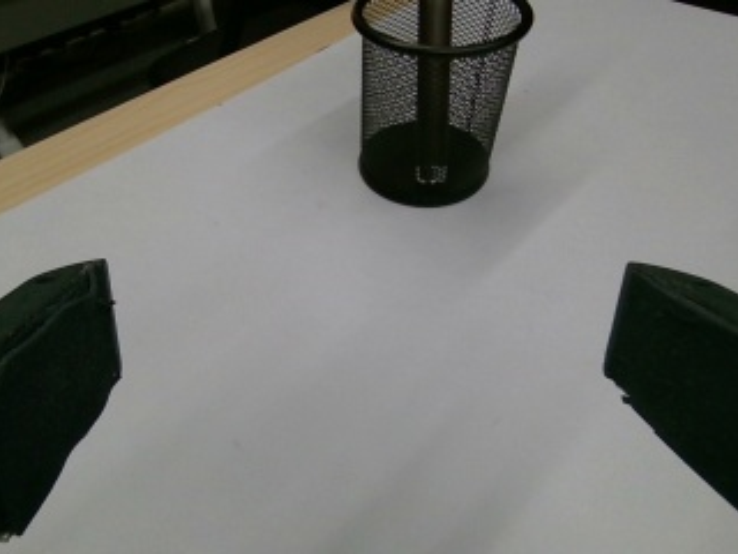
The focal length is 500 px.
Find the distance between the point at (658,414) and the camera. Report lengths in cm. 8.5
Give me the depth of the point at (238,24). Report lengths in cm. 59.7
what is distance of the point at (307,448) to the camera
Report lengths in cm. 21.1
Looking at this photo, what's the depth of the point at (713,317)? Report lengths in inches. 3.0
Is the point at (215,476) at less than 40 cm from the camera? Yep.
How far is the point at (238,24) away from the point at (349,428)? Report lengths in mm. 553
